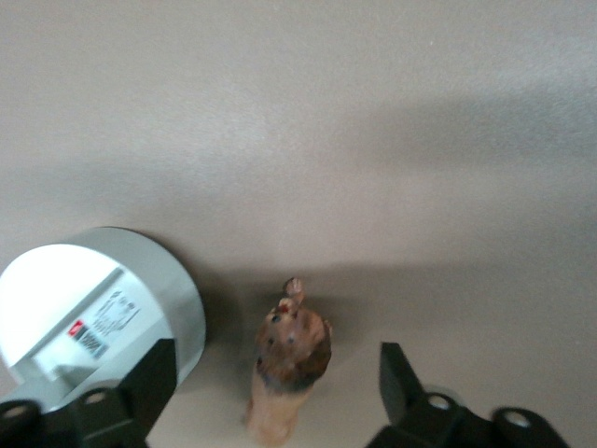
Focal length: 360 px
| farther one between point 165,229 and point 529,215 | Point 165,229. |
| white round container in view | True. |
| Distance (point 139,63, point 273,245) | 12 cm. |
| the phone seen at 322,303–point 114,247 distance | No phone visible. |
